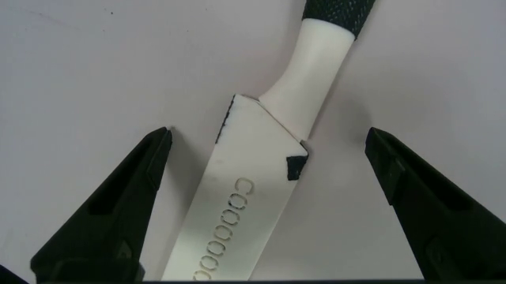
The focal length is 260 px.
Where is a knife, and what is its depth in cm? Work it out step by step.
Position in the image: (258, 156)
Endpoints: (223, 121), (307, 156)
Size in the image = √((307 - 223)² + (156 - 121)²) = 91 px
Physical size ≈ 4.0 cm
Depth = focal length × physical size / size in the image = 260 × 4.0 / 91 = 11.4 cm
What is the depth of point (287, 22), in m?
0.104
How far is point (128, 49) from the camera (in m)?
0.108
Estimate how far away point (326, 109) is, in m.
0.116
